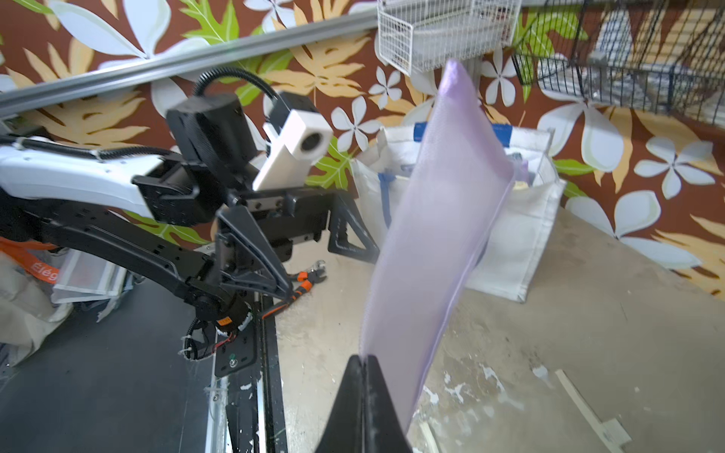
Distance of point <323, 53> relative to point <420, 437>? [meters] Return JSON. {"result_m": 0.708}
how far away is point <323, 53> from the camera in this shot
[meters] Return JSON. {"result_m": 0.589}
At what distance from the camera does point <489, 312> appear? [meters] Return JSON. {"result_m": 0.456}
How far is point <312, 136> away from point <578, 436>? [meters] Return JSON. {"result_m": 0.460}
Give me the range from the camera to point <525, 286>. [meters] Return JSON. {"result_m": 0.451}
What depth would a depth sensor at the camera report for point <578, 436>? [meters] Return JSON. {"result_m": 0.320}
camera to point <510, 242> distance pls
[meters] Return JSON. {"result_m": 0.400}
